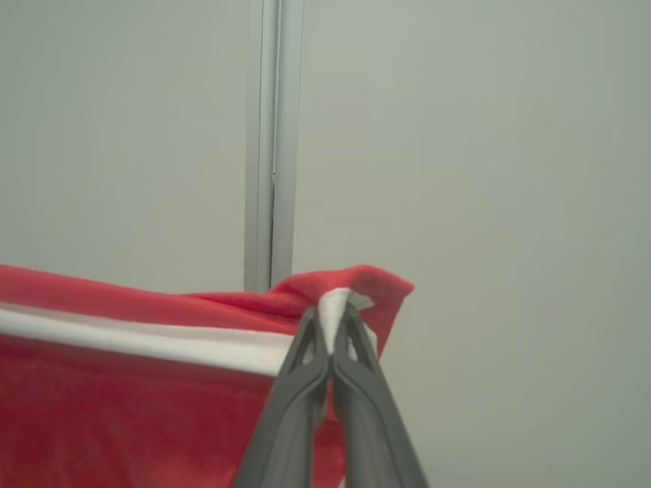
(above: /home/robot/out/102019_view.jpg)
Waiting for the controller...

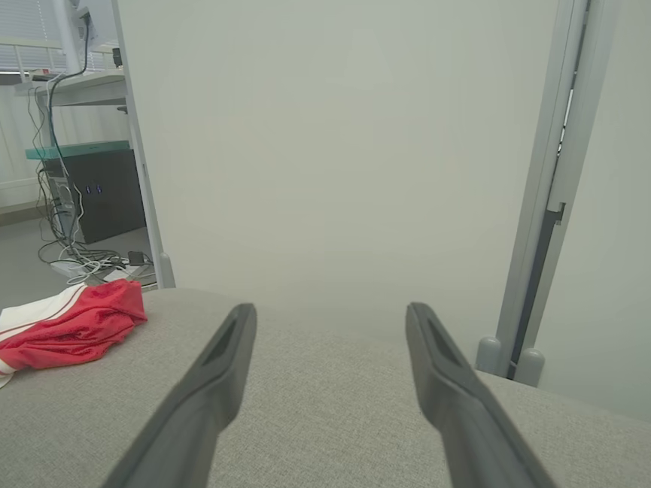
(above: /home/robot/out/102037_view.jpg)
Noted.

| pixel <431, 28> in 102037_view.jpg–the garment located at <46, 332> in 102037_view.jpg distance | 0.680 m |
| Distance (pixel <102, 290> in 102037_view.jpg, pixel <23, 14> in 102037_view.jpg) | 3.110 m |
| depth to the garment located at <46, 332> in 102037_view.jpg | 0.403 m |
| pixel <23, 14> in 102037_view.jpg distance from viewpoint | 2.510 m |
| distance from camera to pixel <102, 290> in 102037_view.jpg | 0.459 m |
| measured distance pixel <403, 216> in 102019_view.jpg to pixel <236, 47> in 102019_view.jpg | 0.307 m |
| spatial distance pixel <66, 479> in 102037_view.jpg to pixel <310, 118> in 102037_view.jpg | 0.687 m |
